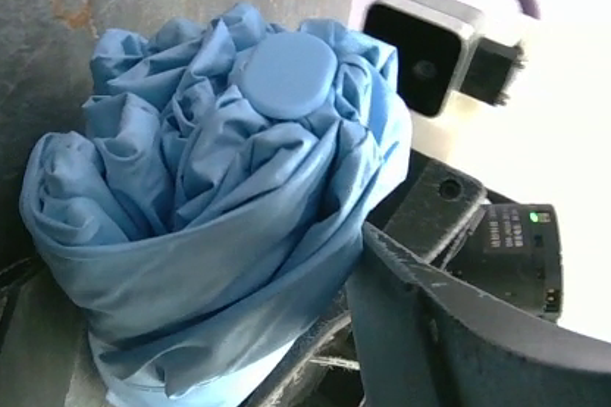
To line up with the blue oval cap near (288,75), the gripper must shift right.
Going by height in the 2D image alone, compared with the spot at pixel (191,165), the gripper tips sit lower.
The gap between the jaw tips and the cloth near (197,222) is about 5 cm.
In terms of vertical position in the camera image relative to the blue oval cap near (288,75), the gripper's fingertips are further down.
